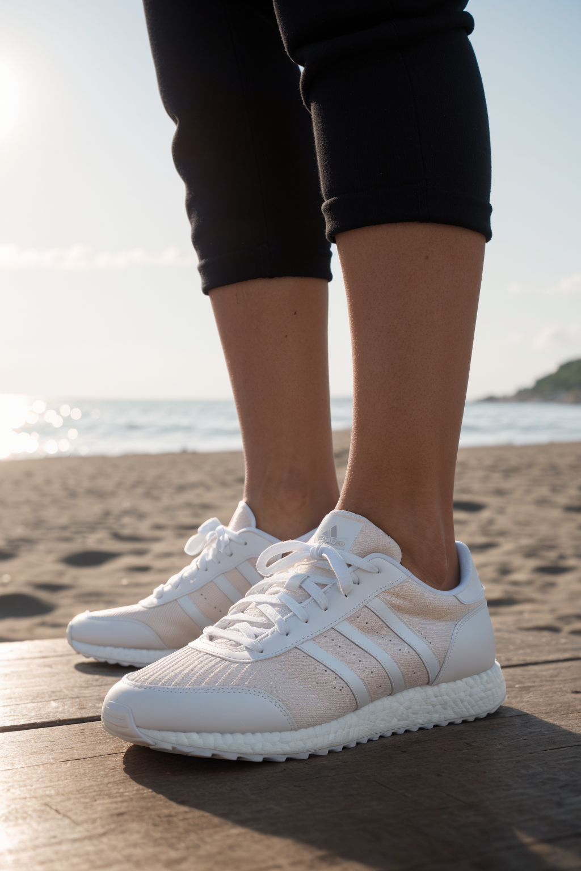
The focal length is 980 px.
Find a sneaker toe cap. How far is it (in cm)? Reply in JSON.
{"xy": [200, 708], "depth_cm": 60.2}
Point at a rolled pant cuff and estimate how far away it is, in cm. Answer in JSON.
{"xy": [406, 208], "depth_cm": 62.3}
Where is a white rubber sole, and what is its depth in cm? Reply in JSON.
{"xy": [335, 732], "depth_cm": 62.3}
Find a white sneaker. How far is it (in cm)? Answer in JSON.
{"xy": [321, 656], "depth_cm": 63.3}
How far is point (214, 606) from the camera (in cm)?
79.6
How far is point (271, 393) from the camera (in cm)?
80.6
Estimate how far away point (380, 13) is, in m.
0.626
